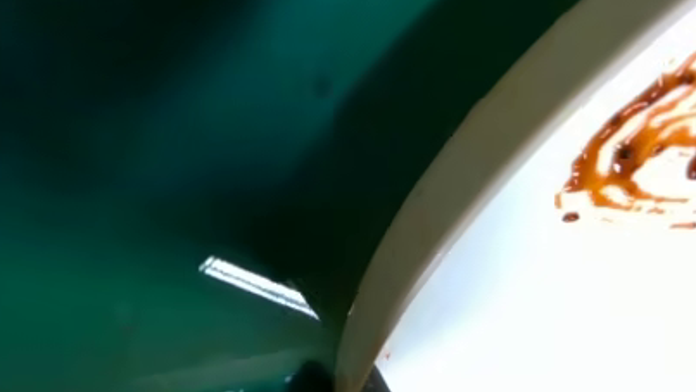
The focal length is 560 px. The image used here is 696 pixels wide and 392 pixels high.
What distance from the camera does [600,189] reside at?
88mm

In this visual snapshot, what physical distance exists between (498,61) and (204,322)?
6.8 cm

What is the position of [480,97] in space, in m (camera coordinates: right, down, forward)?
(0.019, -0.014, 0.081)

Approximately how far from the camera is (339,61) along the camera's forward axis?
0.228ft

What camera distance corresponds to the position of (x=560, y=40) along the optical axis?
74 millimetres

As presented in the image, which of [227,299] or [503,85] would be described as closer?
[503,85]

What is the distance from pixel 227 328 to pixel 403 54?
0.204 ft

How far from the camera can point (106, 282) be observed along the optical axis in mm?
89

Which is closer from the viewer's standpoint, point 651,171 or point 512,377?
point 651,171

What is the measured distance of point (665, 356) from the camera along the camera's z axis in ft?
0.410

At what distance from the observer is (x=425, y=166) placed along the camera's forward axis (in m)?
0.087

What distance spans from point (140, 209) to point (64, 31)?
0.029 m

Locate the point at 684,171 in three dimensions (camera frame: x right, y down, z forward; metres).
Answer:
(0.054, -0.004, 0.090)

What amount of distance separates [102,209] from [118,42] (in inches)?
1.05

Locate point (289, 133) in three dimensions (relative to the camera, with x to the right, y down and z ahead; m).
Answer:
(-0.008, -0.009, 0.077)

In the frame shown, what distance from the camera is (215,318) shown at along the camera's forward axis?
102 mm

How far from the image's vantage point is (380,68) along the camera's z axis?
0.072 meters

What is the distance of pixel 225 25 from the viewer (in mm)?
65

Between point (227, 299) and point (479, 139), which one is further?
point (227, 299)

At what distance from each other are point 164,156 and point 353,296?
0.048 metres
